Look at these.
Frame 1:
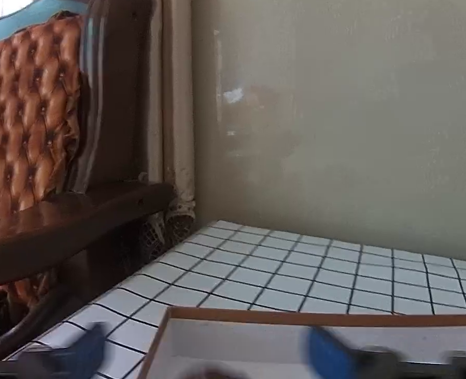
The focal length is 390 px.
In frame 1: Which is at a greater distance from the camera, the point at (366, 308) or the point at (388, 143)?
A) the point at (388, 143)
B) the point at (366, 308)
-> A
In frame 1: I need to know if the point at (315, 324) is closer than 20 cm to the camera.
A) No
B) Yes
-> A
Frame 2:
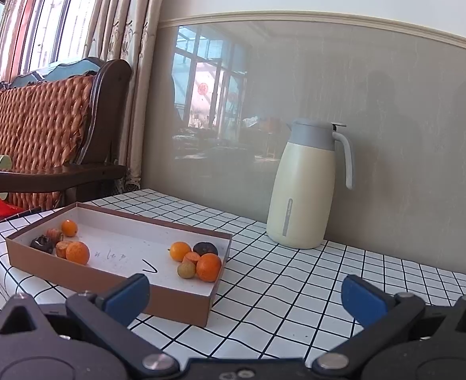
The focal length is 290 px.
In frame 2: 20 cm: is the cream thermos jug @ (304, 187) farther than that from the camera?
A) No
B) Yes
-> B
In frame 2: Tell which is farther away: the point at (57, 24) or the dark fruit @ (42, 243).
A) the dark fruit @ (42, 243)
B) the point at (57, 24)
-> B
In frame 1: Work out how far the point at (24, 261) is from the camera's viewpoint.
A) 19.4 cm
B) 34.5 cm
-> B
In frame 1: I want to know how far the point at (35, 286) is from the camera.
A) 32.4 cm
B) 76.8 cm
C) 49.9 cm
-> C
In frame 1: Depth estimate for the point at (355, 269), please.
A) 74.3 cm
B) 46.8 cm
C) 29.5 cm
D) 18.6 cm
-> B
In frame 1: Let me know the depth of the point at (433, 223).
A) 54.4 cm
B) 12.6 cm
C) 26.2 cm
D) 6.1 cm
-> A
